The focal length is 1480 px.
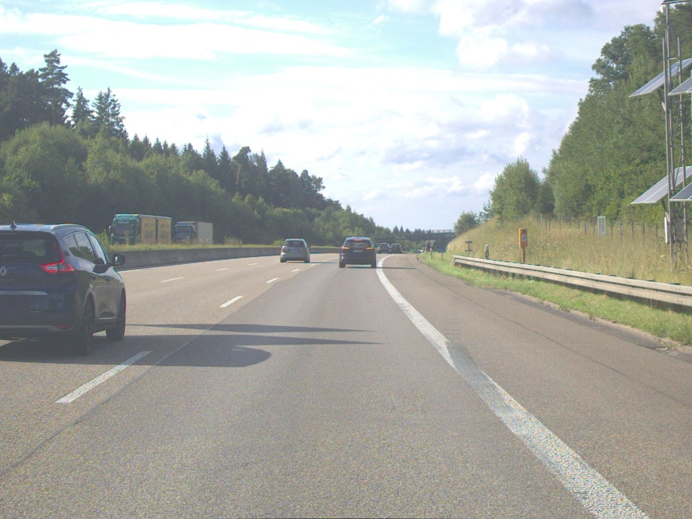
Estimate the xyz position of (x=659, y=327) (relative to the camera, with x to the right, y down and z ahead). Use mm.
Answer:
(4902, 1050, 23186)

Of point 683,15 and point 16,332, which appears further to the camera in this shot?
point 683,15

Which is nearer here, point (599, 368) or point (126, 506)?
point (126, 506)

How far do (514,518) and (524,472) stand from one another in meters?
1.72

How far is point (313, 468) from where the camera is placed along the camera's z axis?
9.77 m

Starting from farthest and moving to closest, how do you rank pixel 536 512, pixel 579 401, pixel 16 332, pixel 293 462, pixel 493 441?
pixel 16 332 > pixel 579 401 > pixel 493 441 > pixel 293 462 > pixel 536 512

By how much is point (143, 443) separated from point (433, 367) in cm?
713

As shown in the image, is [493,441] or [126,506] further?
[493,441]

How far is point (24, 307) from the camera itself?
53.4 ft

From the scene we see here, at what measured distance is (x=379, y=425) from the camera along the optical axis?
12.0 meters

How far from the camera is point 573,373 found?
16957 millimetres

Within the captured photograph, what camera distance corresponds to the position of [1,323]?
52.7ft

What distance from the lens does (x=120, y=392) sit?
14.4 meters

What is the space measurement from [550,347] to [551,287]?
1844 cm

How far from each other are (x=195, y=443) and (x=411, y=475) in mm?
2134

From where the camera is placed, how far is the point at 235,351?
64.0 feet

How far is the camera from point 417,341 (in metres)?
21.8

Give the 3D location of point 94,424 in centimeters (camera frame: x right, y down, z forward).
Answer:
(-202, 132, 1190)

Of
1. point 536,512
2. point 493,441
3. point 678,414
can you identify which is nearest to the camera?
point 536,512

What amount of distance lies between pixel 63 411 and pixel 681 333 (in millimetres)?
11842

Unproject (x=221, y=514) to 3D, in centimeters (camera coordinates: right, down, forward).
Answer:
(-69, 141, 825)

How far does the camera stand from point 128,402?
1356 cm

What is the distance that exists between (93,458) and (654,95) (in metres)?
26.7
